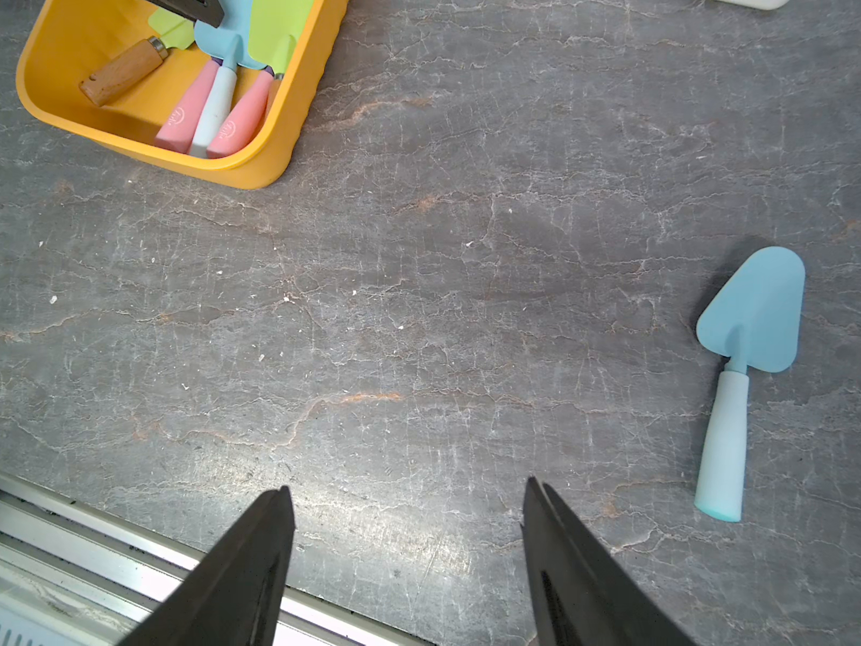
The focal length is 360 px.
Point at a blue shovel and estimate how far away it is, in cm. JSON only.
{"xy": [747, 328], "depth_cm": 29.1}
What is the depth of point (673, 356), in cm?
30.3
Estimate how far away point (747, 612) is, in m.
0.27
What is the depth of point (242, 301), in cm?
34.3
